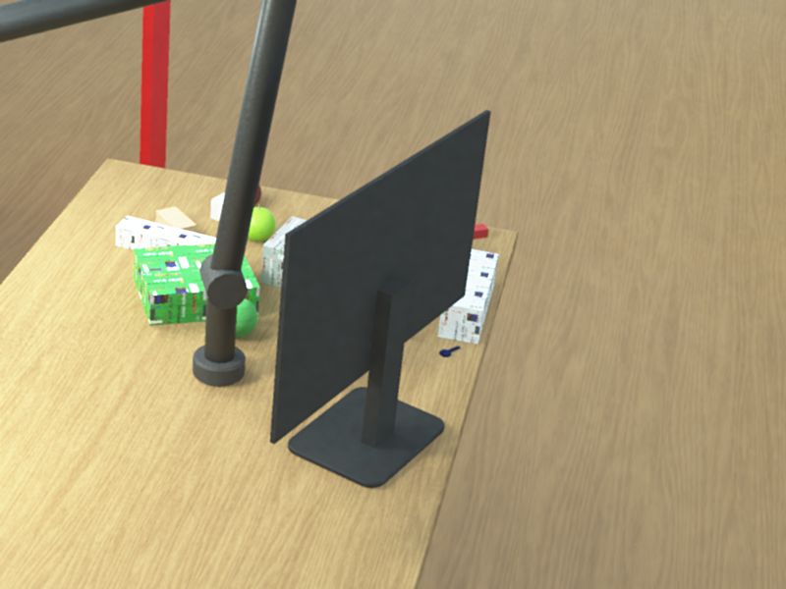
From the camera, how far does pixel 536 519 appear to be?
366.8cm

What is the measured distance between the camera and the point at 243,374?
2.620 metres

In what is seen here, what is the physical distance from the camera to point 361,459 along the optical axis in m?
2.452

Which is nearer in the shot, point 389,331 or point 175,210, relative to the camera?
point 389,331

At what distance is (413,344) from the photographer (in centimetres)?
276.9

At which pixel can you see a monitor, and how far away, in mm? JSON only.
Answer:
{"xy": [373, 306], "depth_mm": 2368}

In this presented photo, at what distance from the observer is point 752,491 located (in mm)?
3843

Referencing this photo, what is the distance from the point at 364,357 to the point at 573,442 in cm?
163.9

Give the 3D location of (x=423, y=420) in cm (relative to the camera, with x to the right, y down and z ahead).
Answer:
(4.8, 19.7, 255.8)

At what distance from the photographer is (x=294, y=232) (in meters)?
2.091

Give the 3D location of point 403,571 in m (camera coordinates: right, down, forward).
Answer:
(0.014, 0.383, 2.254)

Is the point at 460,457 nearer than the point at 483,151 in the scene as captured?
No

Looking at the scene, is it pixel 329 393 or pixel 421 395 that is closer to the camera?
pixel 329 393

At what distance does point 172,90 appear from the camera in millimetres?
5497

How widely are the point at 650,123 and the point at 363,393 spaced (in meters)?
3.278

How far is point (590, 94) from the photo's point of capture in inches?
229.27

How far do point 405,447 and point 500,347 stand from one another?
181.9 cm

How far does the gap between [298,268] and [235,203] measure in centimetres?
36.1
